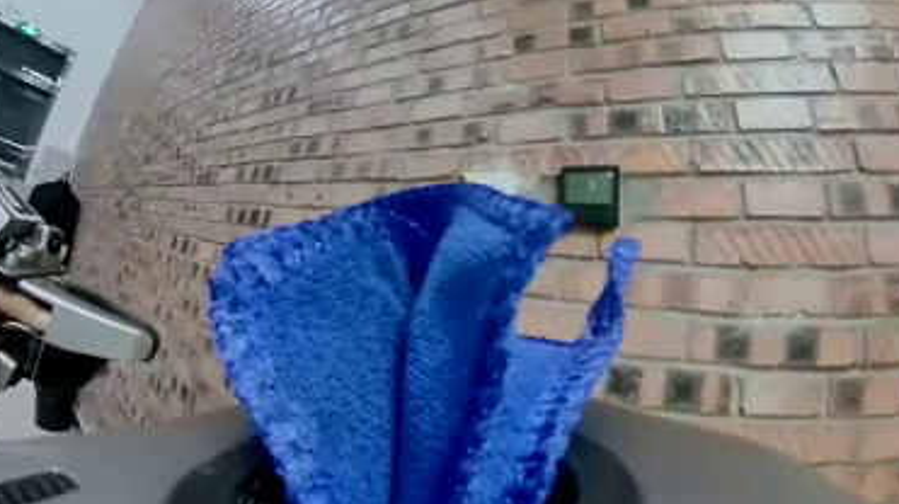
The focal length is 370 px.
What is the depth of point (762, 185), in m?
0.421
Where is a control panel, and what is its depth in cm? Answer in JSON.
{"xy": [590, 192], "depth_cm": 53.2}
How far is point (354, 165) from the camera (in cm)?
81.5
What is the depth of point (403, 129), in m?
0.777
